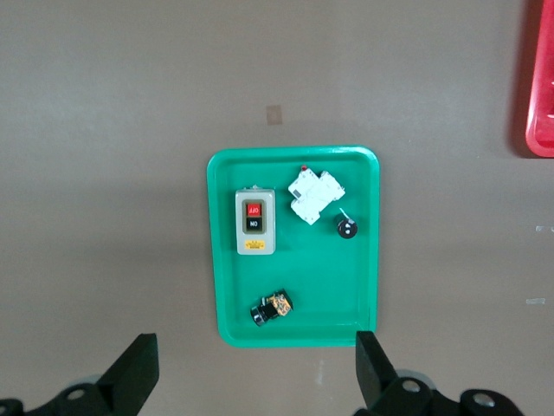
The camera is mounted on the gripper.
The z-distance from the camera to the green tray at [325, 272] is 57.1 centimeters.
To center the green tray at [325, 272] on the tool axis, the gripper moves 8.8 centimeters to the right and 7.7 centimeters down.
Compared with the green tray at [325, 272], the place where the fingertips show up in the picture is lower.
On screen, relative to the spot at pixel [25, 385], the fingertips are higher.
